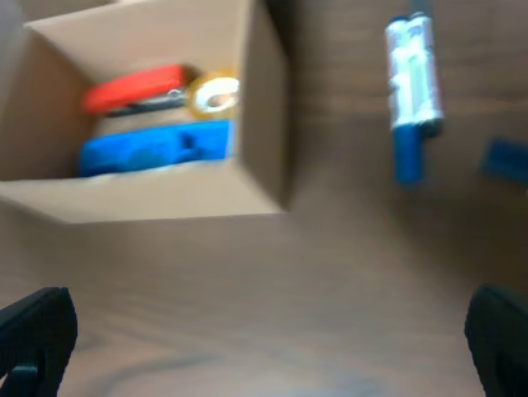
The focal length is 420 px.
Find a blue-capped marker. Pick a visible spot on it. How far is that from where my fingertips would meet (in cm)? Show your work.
Where the fingertips would meet: pixel (265, 316), depth: about 9.5 cm
Blue-capped marker: pixel (408, 32), depth: about 32.0 cm
Ahead = object depth - fingertip depth = 32.0 - 9.5 = 22.5 cm
Right of the fingertips: about 10.9 cm
Down from the fingertips: about -13.4 cm
Total distance = sqrt(ahead^2 + right^2 + down^2) = sqrt(22.5^2 + 10.9^2 + (-13.4)^2) = 28.4 cm
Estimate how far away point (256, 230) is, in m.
0.307
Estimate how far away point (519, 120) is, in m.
0.283
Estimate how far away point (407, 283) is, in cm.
26.3
